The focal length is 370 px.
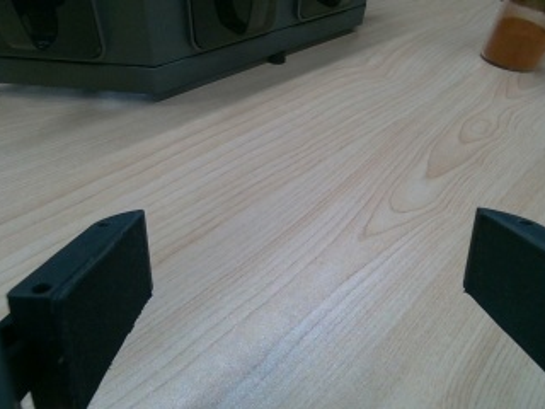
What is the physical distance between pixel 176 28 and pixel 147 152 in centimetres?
8.4

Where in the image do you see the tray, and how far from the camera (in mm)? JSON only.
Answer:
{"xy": [164, 51], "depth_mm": 242}

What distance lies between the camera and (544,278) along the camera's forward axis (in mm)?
70

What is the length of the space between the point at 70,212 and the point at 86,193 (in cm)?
1.5

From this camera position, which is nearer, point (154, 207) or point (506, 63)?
point (154, 207)

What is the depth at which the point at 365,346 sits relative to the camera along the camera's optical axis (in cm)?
14.9

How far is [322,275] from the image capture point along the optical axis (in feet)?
0.566

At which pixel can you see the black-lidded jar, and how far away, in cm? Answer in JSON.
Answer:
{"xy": [523, 33], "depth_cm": 32.3}

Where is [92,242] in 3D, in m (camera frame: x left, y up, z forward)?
(0.038, -0.008, 0.078)

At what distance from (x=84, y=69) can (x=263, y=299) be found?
0.199 metres

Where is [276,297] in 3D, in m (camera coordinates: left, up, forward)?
(-0.002, -0.041, 0.163)

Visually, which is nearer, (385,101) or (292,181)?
(292,181)

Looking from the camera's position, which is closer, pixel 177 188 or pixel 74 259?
pixel 74 259

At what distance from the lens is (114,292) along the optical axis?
0.261 ft

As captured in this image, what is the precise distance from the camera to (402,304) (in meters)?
0.164

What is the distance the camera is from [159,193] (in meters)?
0.205

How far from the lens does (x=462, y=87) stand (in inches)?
12.69

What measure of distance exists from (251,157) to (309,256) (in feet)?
0.269

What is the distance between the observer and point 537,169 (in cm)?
24.2
